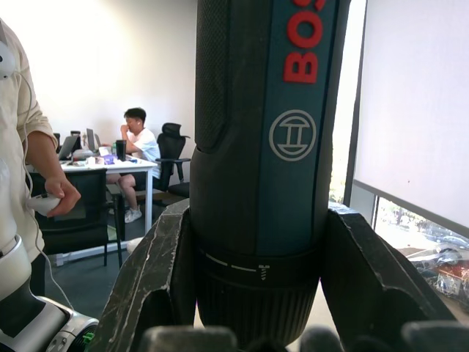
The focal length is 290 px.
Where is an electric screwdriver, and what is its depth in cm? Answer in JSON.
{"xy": [269, 59], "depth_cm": 6.0}
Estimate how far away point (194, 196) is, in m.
0.077
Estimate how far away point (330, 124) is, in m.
0.068
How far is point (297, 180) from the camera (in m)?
0.068
